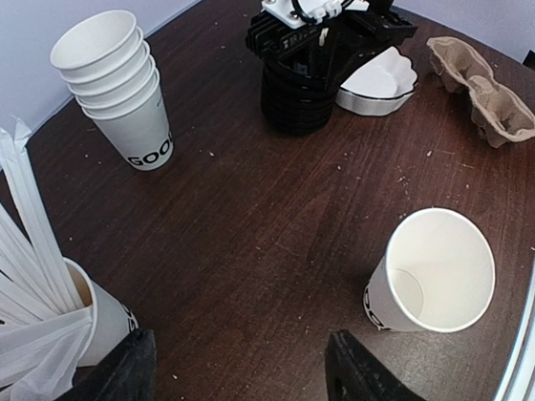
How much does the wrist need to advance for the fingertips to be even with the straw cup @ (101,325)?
Roughly 0.073 m ahead of the tips.
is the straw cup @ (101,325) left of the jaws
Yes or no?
yes
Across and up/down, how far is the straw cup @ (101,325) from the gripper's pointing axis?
It's 0.097 m to the left and 0.086 m down.
